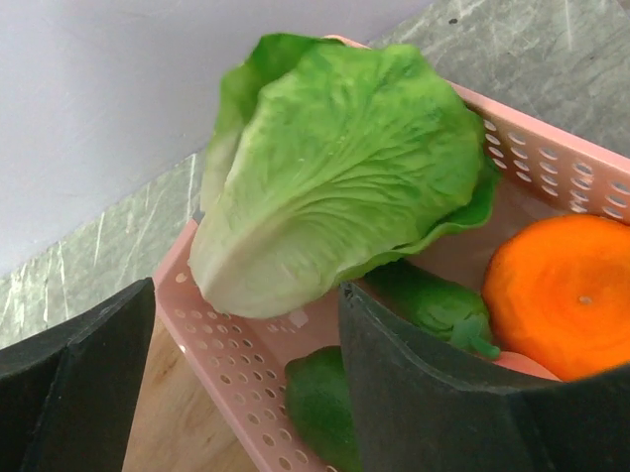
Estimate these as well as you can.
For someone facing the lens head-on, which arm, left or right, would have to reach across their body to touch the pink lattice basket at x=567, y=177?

right

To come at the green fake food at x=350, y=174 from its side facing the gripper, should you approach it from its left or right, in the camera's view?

left

